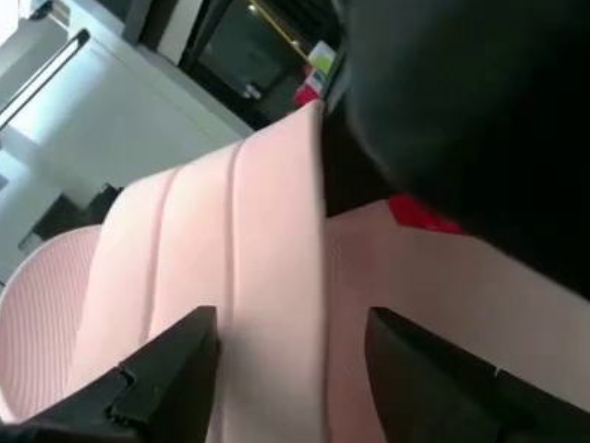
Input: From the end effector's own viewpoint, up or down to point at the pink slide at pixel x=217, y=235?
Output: up
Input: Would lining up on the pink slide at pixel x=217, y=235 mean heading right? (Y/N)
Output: N
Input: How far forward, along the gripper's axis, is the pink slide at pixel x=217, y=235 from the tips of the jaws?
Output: 0.6 inches
